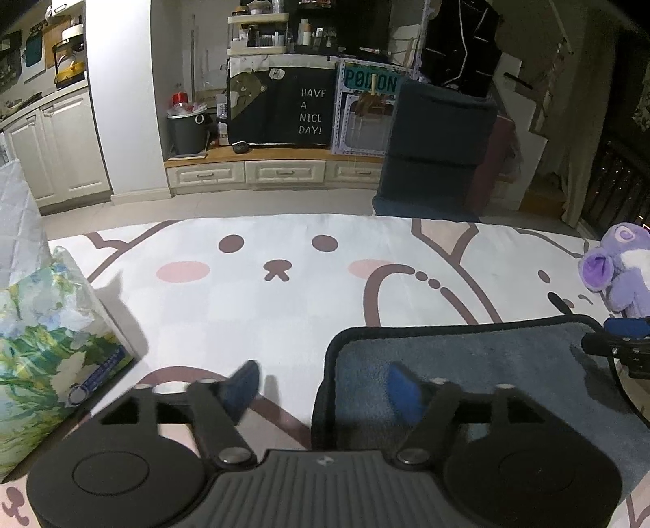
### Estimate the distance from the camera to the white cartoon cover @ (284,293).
approximately 239 millimetres

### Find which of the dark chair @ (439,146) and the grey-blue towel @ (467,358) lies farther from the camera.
the dark chair

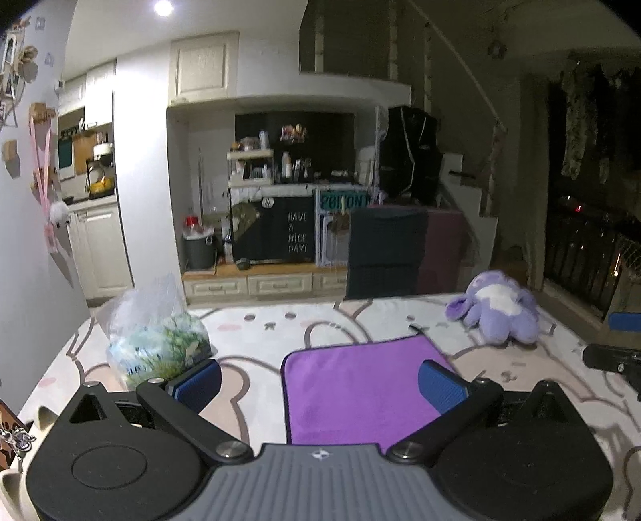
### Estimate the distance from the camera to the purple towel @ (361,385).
approximately 449 millimetres

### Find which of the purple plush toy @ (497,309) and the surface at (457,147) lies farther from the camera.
the surface at (457,147)

